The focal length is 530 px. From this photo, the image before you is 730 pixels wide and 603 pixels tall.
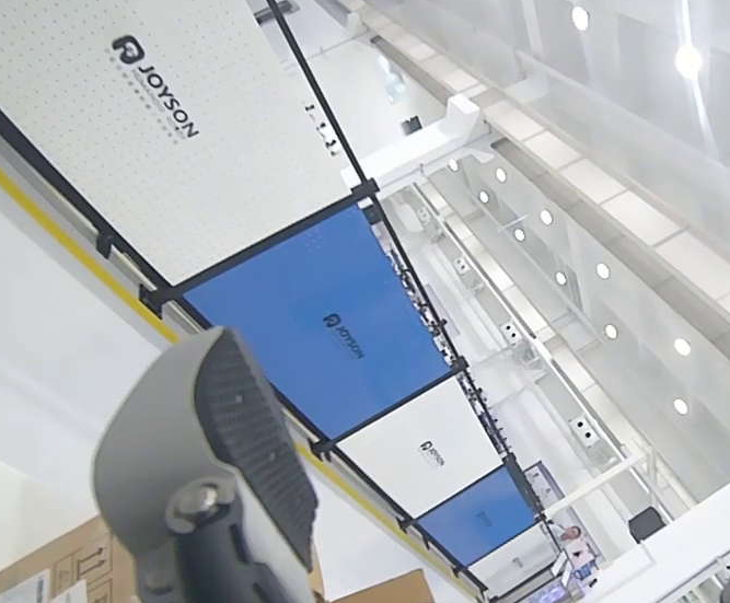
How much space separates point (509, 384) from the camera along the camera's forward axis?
772.9 centimetres

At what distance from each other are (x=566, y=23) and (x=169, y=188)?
6084 millimetres

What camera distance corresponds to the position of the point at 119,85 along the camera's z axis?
2293 mm

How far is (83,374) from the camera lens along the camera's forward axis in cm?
201.4

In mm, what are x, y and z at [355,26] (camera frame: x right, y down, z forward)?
(-165, -4961, 10101)

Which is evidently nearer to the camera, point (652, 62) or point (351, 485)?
point (351, 485)

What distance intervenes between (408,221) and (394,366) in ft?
20.011

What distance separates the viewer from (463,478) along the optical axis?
438.2cm

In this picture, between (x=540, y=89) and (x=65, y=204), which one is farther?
(x=540, y=89)

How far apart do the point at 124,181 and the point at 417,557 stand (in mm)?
3706

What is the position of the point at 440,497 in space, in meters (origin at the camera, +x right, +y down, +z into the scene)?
(0.629, 1.712, 4.465)

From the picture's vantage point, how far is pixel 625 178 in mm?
6637

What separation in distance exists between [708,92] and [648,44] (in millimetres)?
921

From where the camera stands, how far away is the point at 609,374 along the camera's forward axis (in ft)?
24.450

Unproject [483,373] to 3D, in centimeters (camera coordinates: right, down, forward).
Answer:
(177.9, 110.1, 787.7)

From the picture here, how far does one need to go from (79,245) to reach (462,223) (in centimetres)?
734.7

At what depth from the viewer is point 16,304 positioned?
1.928m

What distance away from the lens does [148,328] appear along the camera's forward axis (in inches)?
103.02

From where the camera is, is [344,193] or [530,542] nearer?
[344,193]

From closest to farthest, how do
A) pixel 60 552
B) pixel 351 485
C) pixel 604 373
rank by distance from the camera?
pixel 60 552 → pixel 351 485 → pixel 604 373

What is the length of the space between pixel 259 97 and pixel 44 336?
3.968ft

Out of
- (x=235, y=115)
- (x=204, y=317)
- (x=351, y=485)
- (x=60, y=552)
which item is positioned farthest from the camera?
(x=351, y=485)

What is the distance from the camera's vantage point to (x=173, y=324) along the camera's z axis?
2.863 m
